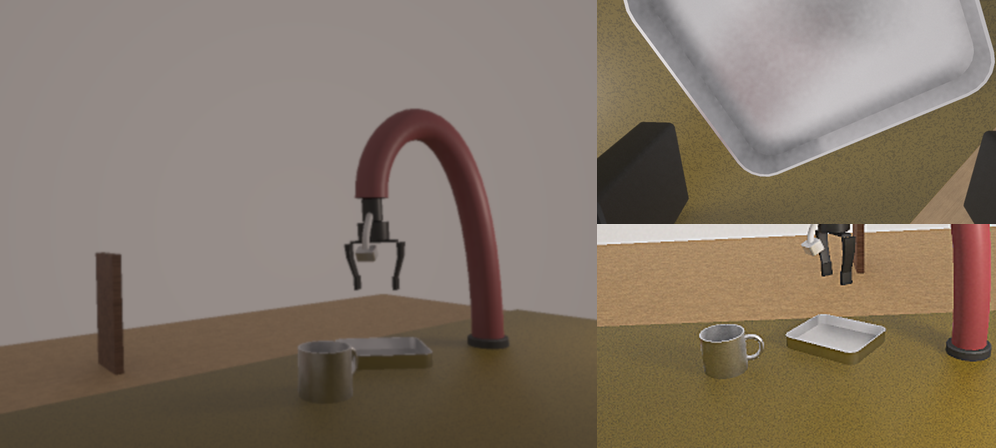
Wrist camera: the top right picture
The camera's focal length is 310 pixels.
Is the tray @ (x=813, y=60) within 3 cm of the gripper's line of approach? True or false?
True.
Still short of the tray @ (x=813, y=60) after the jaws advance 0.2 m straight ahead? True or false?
False.
